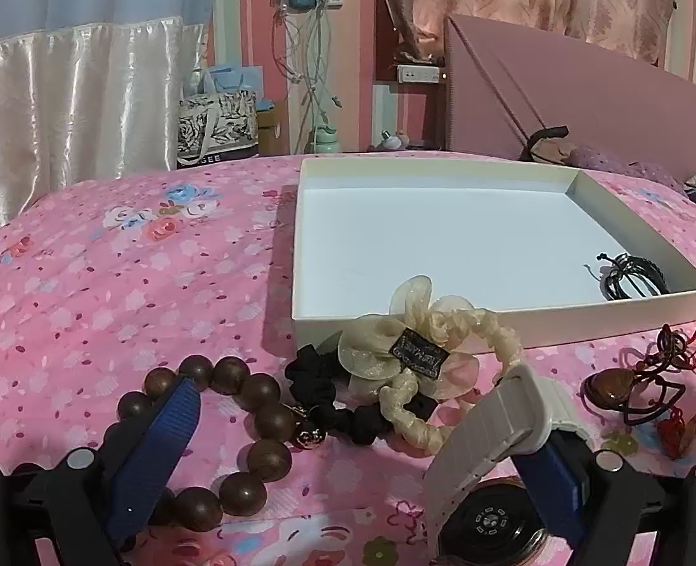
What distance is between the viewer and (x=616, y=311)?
0.206m

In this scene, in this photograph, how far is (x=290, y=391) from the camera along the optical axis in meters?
0.179

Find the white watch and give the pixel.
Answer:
(497, 441)

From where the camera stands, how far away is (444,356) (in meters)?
0.178

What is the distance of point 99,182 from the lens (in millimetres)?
448

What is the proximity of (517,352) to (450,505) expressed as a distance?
0.094 m

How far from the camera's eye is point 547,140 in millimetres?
1190

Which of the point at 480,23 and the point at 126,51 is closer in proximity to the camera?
the point at 126,51

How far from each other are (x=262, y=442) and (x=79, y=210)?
0.360m

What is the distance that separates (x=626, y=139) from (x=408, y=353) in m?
1.669

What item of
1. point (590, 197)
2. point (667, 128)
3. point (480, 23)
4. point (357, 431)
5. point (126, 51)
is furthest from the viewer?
point (667, 128)

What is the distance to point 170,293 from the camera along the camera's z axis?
253mm

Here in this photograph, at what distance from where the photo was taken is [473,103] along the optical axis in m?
1.150

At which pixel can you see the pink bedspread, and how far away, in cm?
[59, 314], 20.6 cm

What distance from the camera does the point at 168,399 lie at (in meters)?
0.093

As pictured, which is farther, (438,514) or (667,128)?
(667,128)

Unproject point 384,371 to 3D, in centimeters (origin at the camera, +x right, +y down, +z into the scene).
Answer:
(1.6, 4.0, 17.4)

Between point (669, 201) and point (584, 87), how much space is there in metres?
1.033

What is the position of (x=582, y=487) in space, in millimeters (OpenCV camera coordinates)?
(49, 43, 63)
